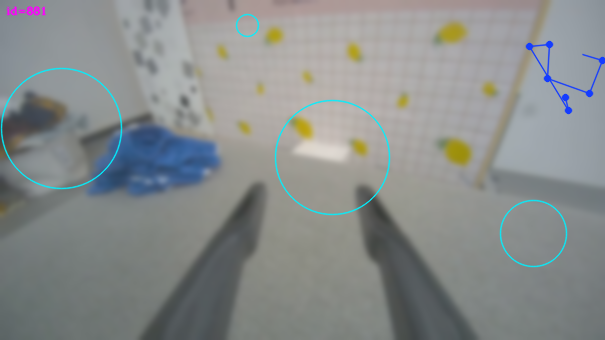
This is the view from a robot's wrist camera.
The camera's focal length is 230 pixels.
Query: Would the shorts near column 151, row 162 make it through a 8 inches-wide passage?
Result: Yep
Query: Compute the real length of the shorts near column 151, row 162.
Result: About 8.0 inches
